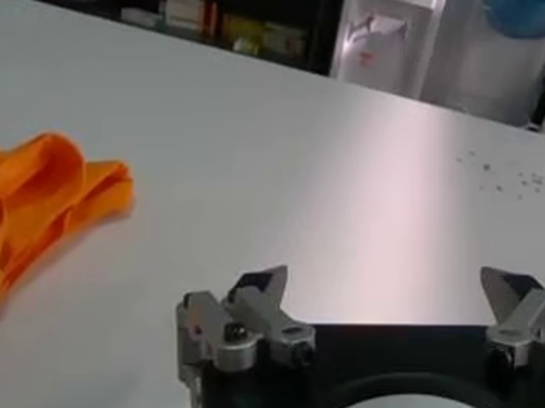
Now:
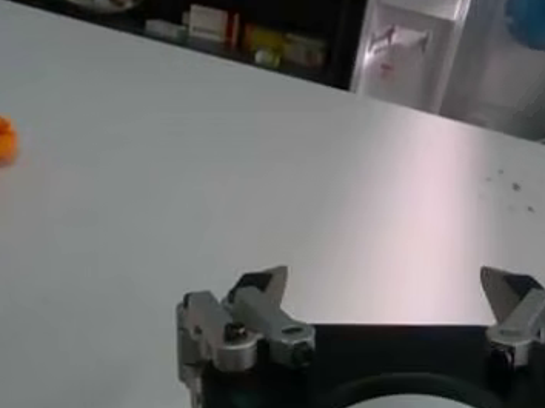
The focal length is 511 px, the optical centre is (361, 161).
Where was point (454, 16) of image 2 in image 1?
[433, 4]
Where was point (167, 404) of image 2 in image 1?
[137, 378]
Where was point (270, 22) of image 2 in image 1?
[248, 10]
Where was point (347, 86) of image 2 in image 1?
[328, 74]
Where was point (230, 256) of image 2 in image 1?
[202, 236]
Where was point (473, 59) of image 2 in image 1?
[452, 47]
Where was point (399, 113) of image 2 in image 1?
[382, 99]
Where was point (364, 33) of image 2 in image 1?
[343, 21]
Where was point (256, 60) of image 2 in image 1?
[235, 49]
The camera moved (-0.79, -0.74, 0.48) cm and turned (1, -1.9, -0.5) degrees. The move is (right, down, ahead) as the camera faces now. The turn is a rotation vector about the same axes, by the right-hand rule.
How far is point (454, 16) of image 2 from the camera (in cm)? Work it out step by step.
Match in image 1: (433, 4)
Lens distortion: small
Corrected for the turn = (433, 4) rotated by (-1, 1.9, 0.5) degrees = (451, 14)
Shift in x = 451 − 454 = -3 px, too small to triangulate
Estimated depth ≈ 148.3 cm
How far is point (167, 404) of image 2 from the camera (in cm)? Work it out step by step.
Match in image 1: (137, 378)
Lens distortion: small
Corrected for the turn = (137, 378) rotated by (-1, 1.9, 0.5) degrees = (153, 384)
Shift in y = 384 − 404 = -20 px
Pixels from centre = 384 − 161 = 223 px
Depth = (focal length × move down − pixels from centre × move ahead) / shift = (511 × (-0.74) − 223 × 0.48) / (-20) = (-378.14 − 107.04) / (-20) = -485.18 / (-20) = 24.3 cm
